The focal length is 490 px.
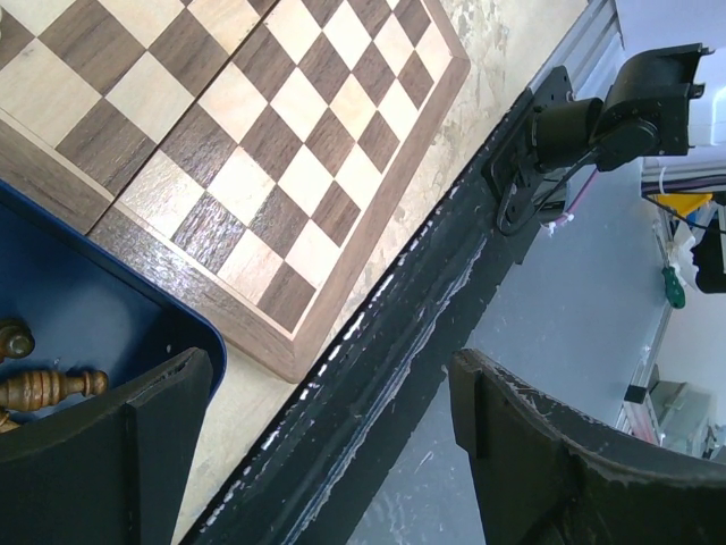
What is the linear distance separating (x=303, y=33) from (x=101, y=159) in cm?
13.5

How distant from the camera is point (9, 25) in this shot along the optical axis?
7.14 inches

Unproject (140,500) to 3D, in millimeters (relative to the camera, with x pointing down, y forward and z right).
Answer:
(46, 98, -45)

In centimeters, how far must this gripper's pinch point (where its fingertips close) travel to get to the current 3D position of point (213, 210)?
12.9

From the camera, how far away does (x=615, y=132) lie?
0.412 metres

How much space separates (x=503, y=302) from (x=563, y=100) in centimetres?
24.1

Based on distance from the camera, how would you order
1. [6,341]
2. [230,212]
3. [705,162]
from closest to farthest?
[6,341]
[230,212]
[705,162]

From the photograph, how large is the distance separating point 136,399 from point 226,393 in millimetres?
190

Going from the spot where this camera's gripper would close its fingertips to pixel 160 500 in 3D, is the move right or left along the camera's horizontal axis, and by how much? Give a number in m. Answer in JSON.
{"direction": "left", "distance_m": 0.037}

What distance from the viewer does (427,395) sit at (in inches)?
15.79

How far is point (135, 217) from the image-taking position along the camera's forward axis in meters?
0.217

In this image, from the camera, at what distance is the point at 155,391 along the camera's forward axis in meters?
0.105

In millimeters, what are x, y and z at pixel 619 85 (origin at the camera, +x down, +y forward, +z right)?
(-159, 414, 219)

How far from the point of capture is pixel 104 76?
0.671 feet

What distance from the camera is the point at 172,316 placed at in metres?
0.242

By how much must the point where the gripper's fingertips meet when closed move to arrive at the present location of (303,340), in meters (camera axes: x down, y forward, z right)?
(0.014, 0.141, -0.027)

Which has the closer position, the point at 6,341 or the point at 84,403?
the point at 84,403

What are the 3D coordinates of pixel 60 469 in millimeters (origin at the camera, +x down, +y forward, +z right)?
(29, 72, -45)

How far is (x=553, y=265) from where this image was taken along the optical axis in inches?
21.84

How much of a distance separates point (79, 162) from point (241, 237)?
81 millimetres

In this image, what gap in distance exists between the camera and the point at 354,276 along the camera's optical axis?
31.5cm

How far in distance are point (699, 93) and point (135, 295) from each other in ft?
1.370

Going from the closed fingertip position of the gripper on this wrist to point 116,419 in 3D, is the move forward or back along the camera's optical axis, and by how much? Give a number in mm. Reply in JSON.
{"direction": "back", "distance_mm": 60}

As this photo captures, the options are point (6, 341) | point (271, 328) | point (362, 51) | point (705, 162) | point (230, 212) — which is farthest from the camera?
point (705, 162)

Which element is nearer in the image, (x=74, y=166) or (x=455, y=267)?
(x=74, y=166)

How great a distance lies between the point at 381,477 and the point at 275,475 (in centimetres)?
9.8

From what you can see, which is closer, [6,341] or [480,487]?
[480,487]
